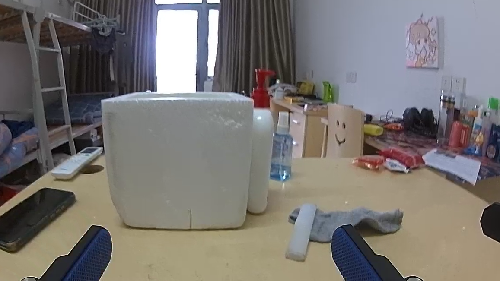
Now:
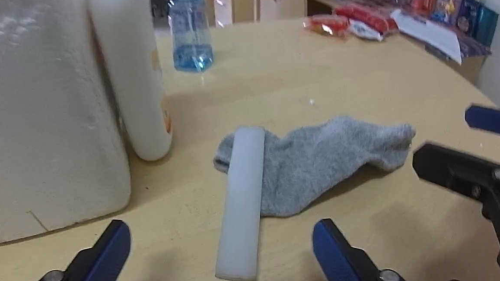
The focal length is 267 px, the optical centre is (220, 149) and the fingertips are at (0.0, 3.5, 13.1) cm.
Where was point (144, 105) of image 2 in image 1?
[262, 181]
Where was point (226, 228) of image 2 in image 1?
[292, 238]
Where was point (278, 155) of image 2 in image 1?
[322, 218]
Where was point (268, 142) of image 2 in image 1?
[317, 212]
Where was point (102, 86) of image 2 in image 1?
[250, 167]
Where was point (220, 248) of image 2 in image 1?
[289, 245]
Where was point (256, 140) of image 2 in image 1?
[312, 208]
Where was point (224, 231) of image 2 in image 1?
[291, 240]
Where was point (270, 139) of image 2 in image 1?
[319, 211]
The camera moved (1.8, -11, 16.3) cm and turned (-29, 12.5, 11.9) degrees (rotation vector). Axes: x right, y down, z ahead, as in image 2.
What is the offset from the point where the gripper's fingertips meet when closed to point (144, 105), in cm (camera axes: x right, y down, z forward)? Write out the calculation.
Same point in image 1: (262, 181)
Lens distortion: small
Corrected for the turn = (262, 181) rotated by (29, -12.5, -11.9) degrees = (195, 37)
Shift in y = 37 - 105 = -68 px
Pixels from centre = 37 - 149 = -112 px
Depth = (focal length * move down - pixels from centre * move ahead) / shift = (267 * (-11) - (-112) * 16.3) / (-68) = (-2937 - (-1825.6)) / (-68) = -1111.4 / (-68) = 16.3 cm
Right of the camera: about -4.8 cm
Down from the camera: about -2.8 cm
Offset = (right, down, depth) - fingertips = (-4.8, -2.8, 16.3) - (0.0, 3.5, 13.1) = (-4.8, -6.3, 3.2) cm
Is that point where the fingertips would close? no
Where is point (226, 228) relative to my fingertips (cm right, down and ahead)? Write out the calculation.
Same point in image 1: (292, 238)
Lens distortion: small
Corrected for the turn = (292, 238) rotated by (29, -12.5, -11.9) degrees = (232, 89)
Shift in y = 89 - 228 = -139 px
Pixels from centre = 89 - 149 = -60 px
Depth = (focal length * move down - pixels from centre * move ahead) / shift = (267 * (-11) - (-60) * 16.3) / (-139) = (-2937 - (-978)) / (-139) = -1959 / (-139) = 14.1 cm
Right of the camera = (x - centre x) * depth / focal length = (226 - 220) * 14.1 / 267 = 0.3 cm
Down from the camera = (y - centre y) * depth / focal length = (228 - 149) * 14.1 / 267 = 4.2 cm
Offset = (right, down, depth) - fingertips = (0.3, 4.2, 14.1) - (0.0, 3.5, 13.1) = (0.3, 0.7, 1.0) cm
Is that point where the fingertips would close? maybe
